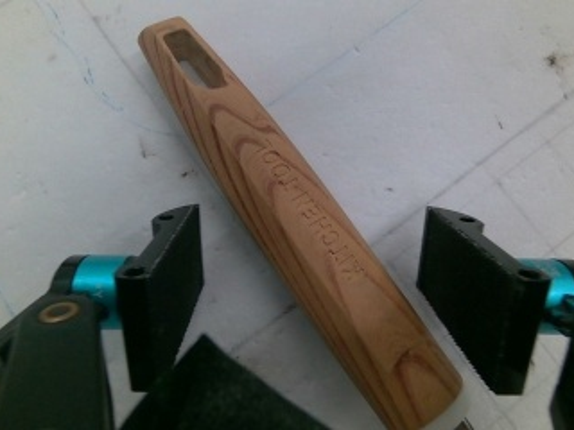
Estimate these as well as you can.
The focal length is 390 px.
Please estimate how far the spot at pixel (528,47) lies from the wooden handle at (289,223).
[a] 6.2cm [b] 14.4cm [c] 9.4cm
[c] 9.4cm
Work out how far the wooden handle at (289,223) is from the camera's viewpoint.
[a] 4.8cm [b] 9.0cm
[b] 9.0cm
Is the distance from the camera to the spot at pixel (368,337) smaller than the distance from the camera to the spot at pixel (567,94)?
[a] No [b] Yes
[b] Yes
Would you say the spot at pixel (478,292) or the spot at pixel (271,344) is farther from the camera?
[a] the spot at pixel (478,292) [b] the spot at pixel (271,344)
[b] the spot at pixel (271,344)
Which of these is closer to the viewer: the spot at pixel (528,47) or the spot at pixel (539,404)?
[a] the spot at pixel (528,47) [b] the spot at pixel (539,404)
[b] the spot at pixel (539,404)
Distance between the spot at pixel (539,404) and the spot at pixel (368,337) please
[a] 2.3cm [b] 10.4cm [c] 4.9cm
[c] 4.9cm
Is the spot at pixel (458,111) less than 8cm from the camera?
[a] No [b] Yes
[a] No
